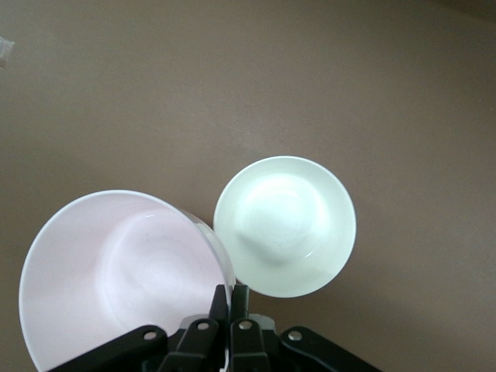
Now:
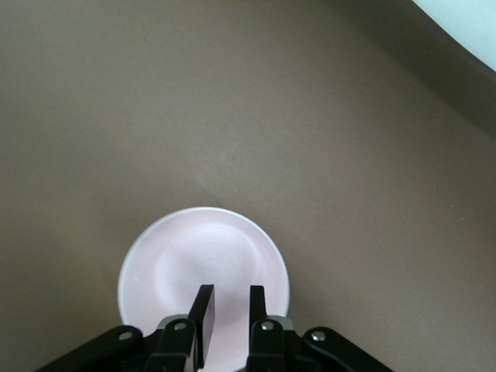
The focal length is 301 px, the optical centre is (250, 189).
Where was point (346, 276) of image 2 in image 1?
[400, 190]
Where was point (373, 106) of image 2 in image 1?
[381, 33]
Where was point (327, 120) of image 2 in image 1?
[343, 59]
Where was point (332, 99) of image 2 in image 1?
[342, 39]
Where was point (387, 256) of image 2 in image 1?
[433, 162]
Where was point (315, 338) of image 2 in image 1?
on the gripper
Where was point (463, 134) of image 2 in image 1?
[474, 29]
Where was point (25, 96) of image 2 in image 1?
[82, 122]
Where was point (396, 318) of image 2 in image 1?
[457, 214]
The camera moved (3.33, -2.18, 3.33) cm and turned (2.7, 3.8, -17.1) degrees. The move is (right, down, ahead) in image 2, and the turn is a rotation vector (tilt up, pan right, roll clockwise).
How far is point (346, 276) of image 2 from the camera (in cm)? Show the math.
In image 1: (400, 190)
Lens distortion: small
Without the rotation = (400, 190) rotated by (-2.7, -3.8, 17.1) degrees = (368, 244)
Shift in y = 244 - 276 = -32 px
Pixels from centre = 244 - 189 = 55 px
Depth = (focal length · move down - pixels from centre · move ahead) / shift = (301 · (-2.18) - 55 · 3.33) / (-32) = (-656.18 - 183.15) / (-32) = -839.33 / (-32) = 26.2 cm
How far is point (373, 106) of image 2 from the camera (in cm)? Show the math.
In image 1: (381, 33)
Lens distortion: small
Without the rotation = (381, 33) rotated by (-2.7, -3.8, 17.1) degrees = (392, 95)
Shift in x = 392 - 373 = 19 px
Pixels from centre = 392 - 250 = 142 px
Depth = (focal length · move right - pixels from centre · move ahead) / shift = (301 · 3.33 - 142 · 3.33) / 19 = (1002.33 - 472.86) / 19 = 529.47 / 19 = 27.9 cm
